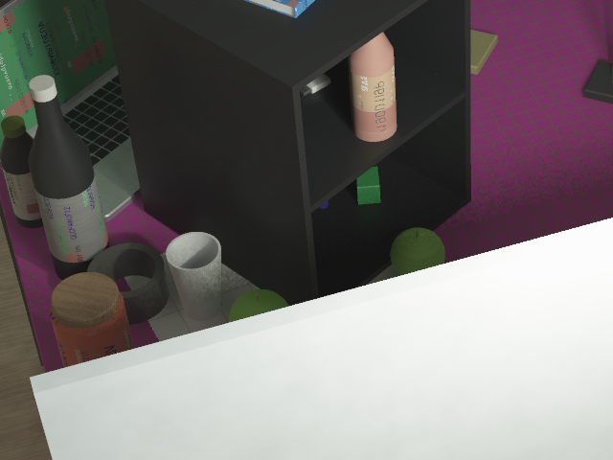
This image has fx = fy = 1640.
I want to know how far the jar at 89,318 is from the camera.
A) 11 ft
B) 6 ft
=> B
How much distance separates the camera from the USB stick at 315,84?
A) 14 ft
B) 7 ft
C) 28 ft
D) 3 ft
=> B
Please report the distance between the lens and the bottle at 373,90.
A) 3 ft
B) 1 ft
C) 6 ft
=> C
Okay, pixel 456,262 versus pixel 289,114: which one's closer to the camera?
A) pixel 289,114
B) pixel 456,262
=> B
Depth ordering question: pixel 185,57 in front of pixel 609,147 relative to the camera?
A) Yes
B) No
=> A
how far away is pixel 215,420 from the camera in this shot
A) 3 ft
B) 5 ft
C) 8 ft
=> B
